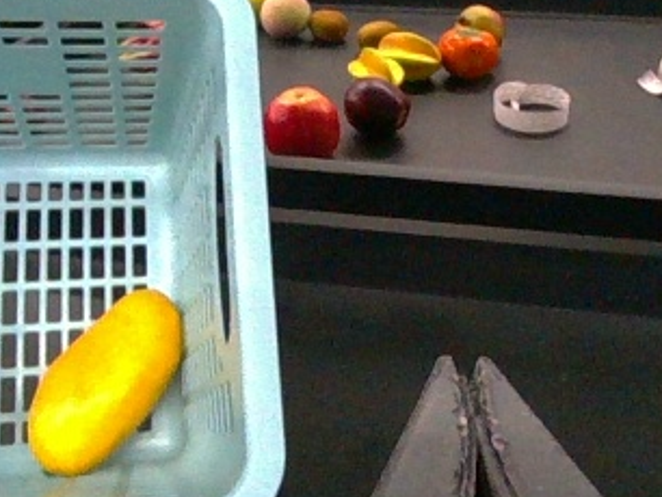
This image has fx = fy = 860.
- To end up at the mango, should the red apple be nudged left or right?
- left
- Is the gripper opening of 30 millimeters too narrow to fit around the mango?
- yes
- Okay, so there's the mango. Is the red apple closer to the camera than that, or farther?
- farther
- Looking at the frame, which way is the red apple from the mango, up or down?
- up
